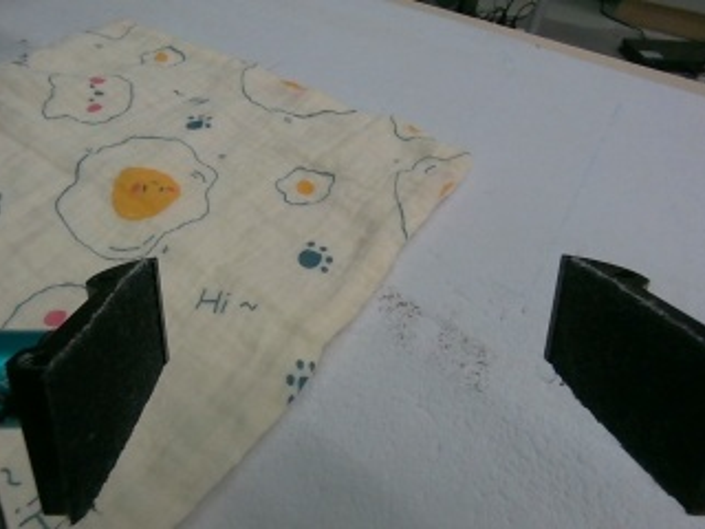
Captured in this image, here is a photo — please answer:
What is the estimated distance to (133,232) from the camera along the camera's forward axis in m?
0.206

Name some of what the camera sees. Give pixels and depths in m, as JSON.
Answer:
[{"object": "cloth", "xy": [113, 199], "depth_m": 0.219}]

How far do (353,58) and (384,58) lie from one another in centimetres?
2.2

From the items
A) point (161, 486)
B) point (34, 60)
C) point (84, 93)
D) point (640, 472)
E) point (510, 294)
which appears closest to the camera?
point (161, 486)

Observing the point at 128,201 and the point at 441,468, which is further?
the point at 128,201

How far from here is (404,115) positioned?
29.4 centimetres

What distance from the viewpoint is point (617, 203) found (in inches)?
10.10

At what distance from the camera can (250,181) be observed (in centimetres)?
23.8

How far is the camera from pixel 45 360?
0.059 m

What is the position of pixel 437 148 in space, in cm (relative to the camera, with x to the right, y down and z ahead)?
(4.7, -6.5, 27.4)

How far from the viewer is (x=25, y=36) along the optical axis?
32.1 centimetres

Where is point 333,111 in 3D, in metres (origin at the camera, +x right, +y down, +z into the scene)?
(-0.012, -0.093, 0.290)

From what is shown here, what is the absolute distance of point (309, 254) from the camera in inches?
8.25

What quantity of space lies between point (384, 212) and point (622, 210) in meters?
0.121

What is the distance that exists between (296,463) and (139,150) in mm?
184

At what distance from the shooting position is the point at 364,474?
0.150m

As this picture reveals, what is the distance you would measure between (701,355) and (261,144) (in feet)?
0.751

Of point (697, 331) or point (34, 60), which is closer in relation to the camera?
point (697, 331)
